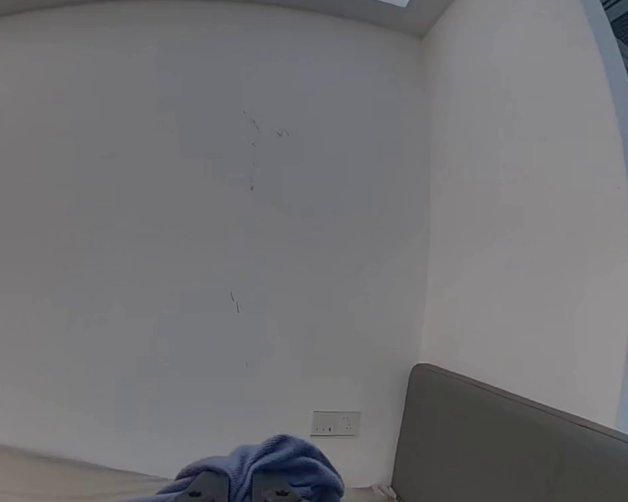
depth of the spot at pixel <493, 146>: 110.1 centimeters.
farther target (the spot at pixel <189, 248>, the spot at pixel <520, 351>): The spot at pixel <189, 248>.
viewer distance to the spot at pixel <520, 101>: 97.1 centimeters.
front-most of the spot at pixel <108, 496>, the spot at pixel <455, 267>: The spot at pixel <108, 496>.
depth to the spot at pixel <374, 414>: 129.1 centimeters.
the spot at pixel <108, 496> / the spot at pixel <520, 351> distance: 126.9 centimeters.
